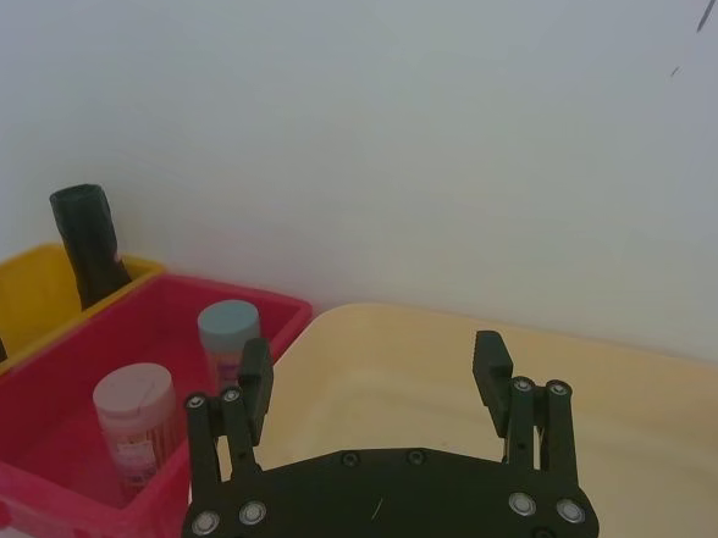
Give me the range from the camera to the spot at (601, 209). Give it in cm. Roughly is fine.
Approx. 34 cm.

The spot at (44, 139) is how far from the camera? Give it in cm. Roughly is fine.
Approx. 51 cm.

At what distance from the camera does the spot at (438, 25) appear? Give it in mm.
Approx. 327 mm.

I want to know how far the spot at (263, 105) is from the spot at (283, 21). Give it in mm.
Approx. 70 mm.

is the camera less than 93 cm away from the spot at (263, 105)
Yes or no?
Yes.

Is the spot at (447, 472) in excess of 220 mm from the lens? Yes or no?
No.

